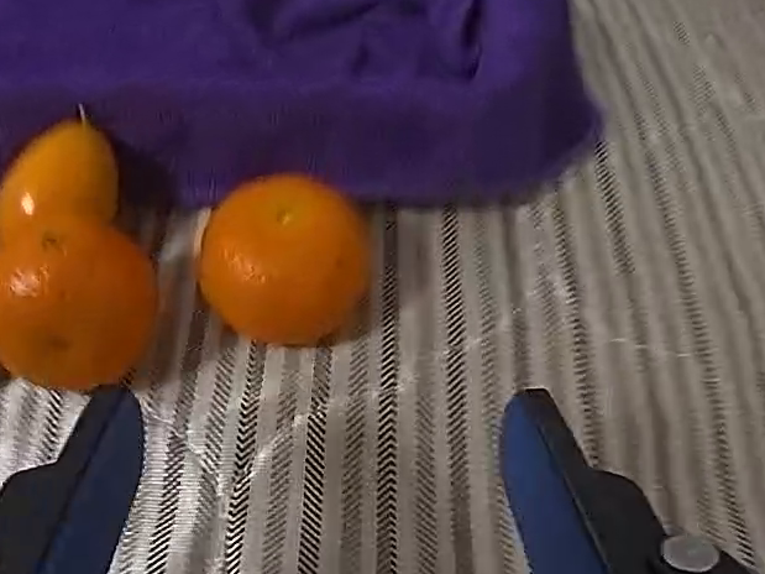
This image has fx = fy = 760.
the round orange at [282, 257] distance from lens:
16.6 cm
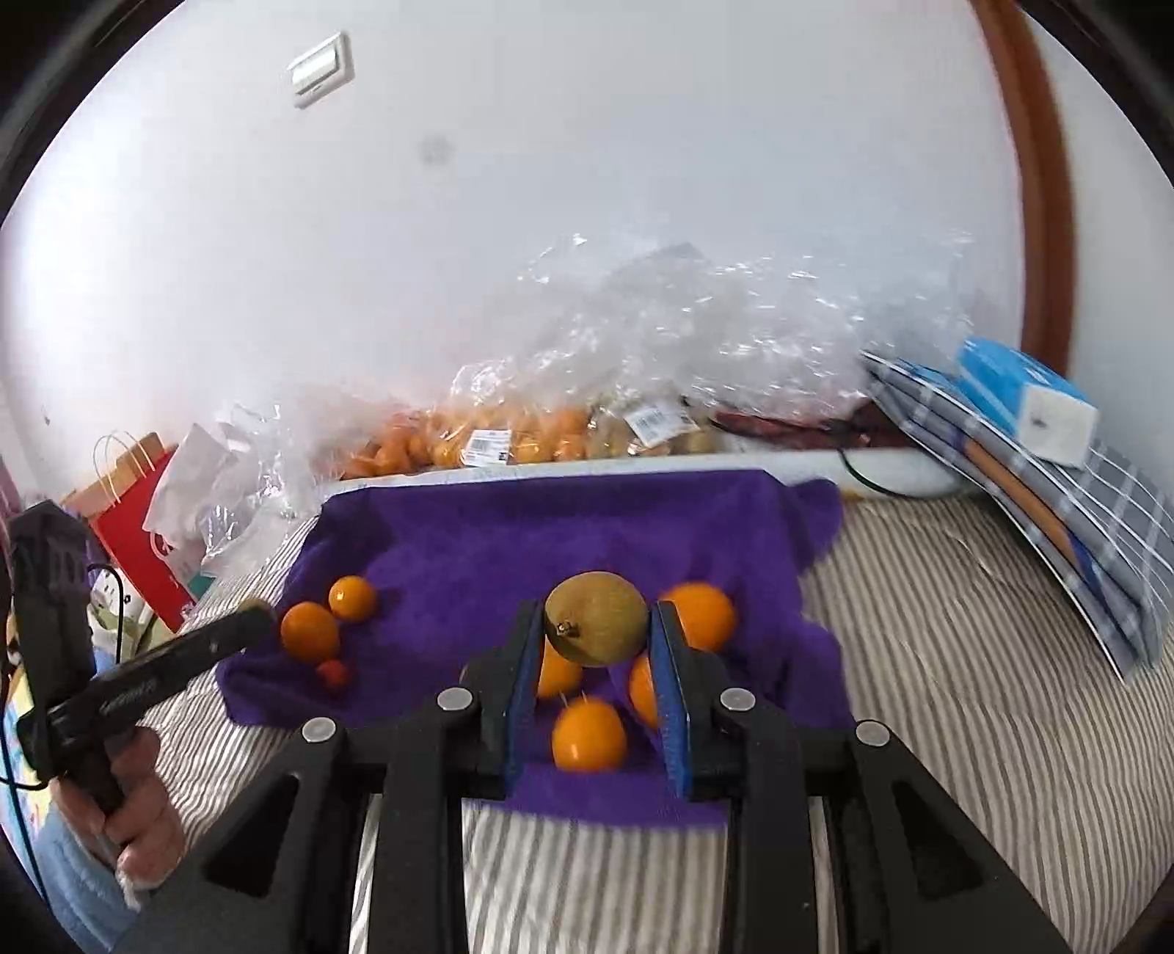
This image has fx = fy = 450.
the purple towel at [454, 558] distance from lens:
31.9 cm
